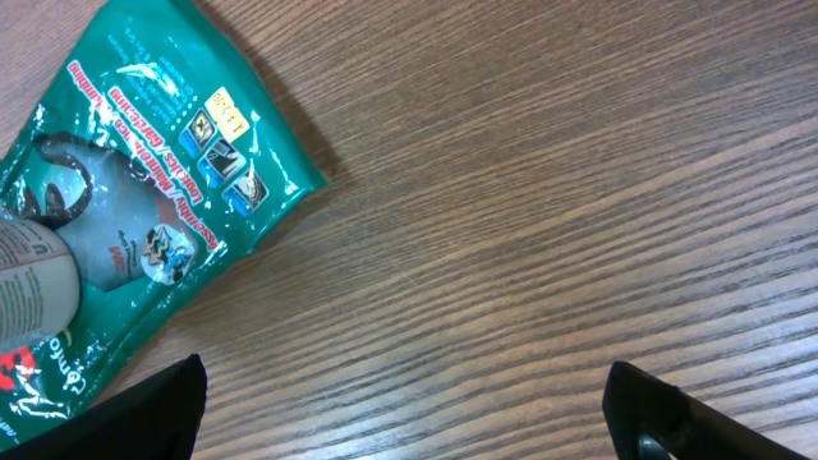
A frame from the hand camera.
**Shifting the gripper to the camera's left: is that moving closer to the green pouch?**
yes

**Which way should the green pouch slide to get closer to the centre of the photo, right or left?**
right

